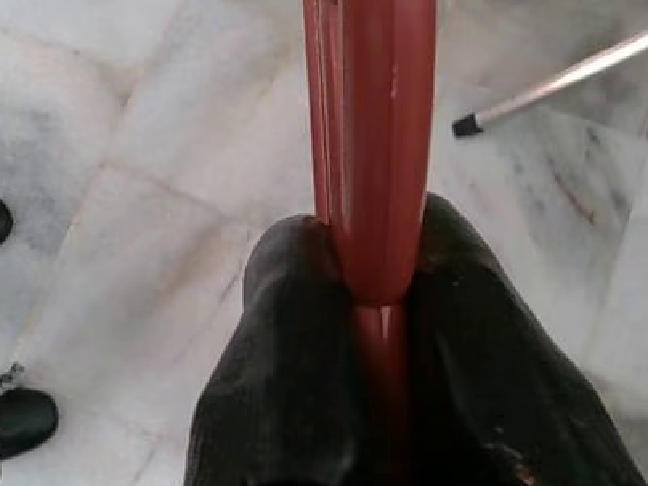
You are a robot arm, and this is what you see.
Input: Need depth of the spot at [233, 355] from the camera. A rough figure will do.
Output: Roughly 6 cm from the viewpoint.
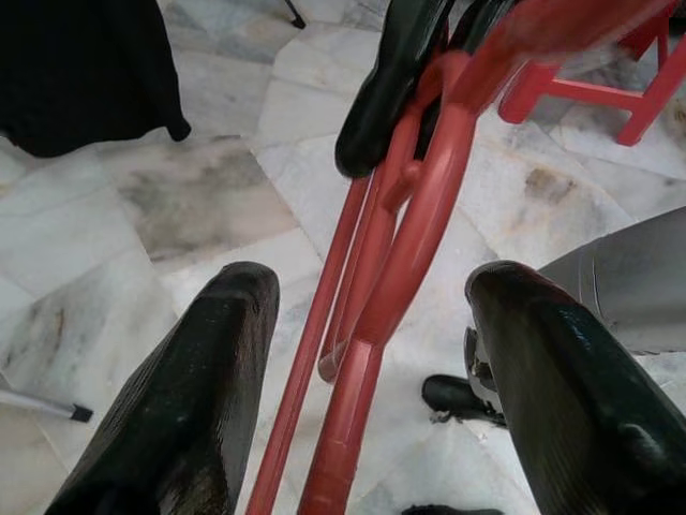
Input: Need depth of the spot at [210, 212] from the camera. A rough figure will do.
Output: Roughly 96 cm from the viewpoint.
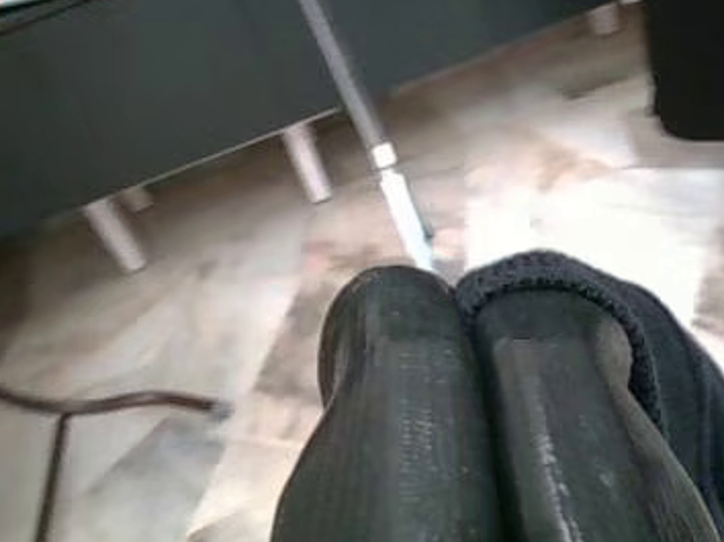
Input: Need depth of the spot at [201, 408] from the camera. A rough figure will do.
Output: Roughly 124 cm from the viewpoint.
